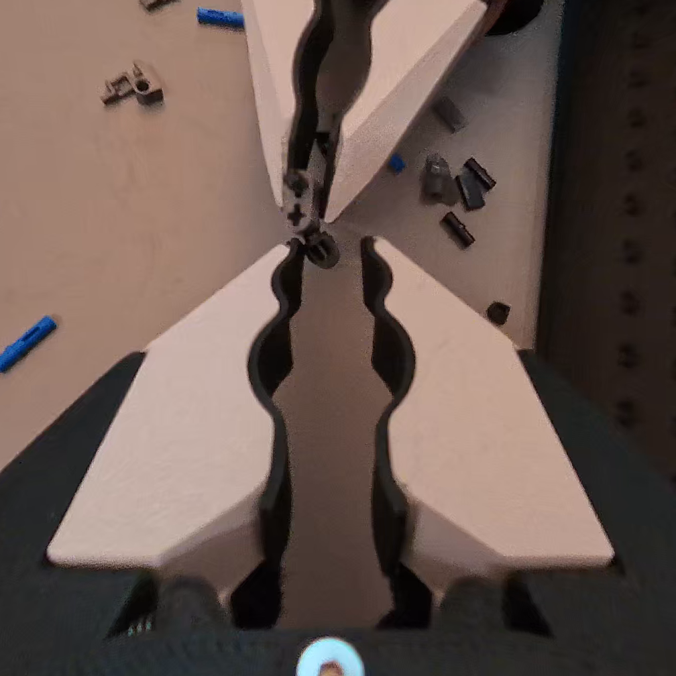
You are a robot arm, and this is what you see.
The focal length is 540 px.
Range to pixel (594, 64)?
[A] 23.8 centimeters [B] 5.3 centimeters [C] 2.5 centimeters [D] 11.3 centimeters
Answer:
A
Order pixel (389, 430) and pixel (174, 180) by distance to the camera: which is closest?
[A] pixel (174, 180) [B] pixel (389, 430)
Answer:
B
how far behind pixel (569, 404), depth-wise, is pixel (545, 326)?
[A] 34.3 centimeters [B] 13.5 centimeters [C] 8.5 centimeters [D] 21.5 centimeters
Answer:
B
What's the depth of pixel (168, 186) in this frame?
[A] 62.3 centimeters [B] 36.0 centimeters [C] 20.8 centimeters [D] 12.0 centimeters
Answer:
C
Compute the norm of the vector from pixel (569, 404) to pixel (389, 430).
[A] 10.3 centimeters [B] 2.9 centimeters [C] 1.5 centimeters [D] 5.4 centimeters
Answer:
B
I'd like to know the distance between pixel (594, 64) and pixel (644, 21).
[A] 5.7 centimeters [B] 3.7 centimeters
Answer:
B
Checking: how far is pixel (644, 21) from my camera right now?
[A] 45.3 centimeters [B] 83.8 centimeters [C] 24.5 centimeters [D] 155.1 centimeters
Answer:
C
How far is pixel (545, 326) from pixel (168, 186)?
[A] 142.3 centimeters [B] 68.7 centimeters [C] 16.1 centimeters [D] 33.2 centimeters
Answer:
C
